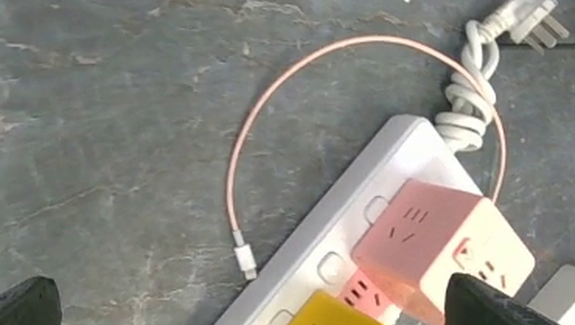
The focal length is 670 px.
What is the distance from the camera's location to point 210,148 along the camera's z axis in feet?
1.193

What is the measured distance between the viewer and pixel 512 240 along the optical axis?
351mm

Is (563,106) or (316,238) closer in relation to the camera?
(316,238)

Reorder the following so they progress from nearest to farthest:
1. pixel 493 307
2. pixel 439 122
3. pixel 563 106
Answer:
pixel 493 307 < pixel 439 122 < pixel 563 106

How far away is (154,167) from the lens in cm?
35.0

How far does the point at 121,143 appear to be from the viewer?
1.118 ft

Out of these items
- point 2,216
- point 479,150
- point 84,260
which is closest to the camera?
point 2,216

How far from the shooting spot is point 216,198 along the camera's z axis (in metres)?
0.369

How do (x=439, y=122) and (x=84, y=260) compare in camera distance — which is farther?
(x=439, y=122)

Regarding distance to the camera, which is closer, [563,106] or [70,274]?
[70,274]

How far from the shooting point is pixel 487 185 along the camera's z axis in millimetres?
461

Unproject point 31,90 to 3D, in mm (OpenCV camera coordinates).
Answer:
(-122, -34, 318)

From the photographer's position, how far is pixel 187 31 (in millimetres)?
351

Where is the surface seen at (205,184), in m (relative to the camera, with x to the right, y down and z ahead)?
(-0.045, 0.012, 0.364)

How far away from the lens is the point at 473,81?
16.00 inches

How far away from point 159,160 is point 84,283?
0.074 meters

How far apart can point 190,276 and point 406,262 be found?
0.117 m

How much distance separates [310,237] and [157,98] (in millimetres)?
112

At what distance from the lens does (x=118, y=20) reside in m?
0.335

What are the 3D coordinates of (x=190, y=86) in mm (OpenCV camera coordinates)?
(-52, -40, 355)

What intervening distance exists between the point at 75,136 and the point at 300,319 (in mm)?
151

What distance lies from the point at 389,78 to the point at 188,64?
5.04 inches

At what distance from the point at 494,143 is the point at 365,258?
0.491ft
